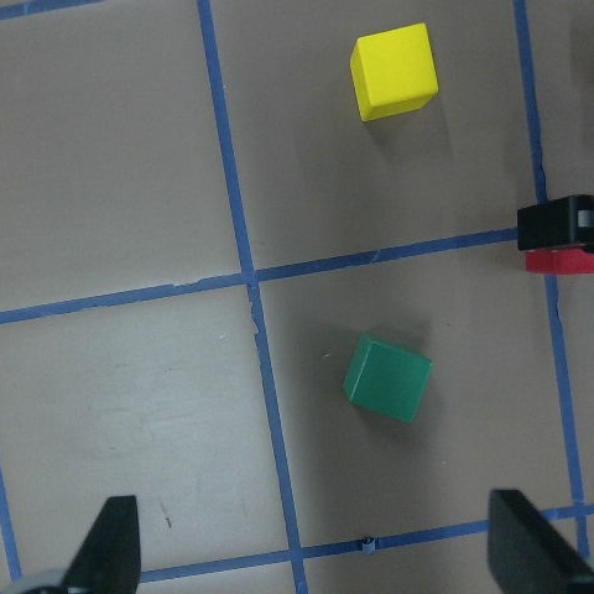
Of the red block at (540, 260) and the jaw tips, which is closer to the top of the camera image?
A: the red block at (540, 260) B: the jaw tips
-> A: the red block at (540, 260)
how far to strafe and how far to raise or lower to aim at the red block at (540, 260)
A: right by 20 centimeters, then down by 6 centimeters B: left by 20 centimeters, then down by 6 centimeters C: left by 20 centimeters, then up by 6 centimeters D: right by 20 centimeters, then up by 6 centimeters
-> D: right by 20 centimeters, then up by 6 centimeters
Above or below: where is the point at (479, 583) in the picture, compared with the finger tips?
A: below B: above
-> A: below
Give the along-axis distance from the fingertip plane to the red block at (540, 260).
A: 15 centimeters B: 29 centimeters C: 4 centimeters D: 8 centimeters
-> B: 29 centimeters
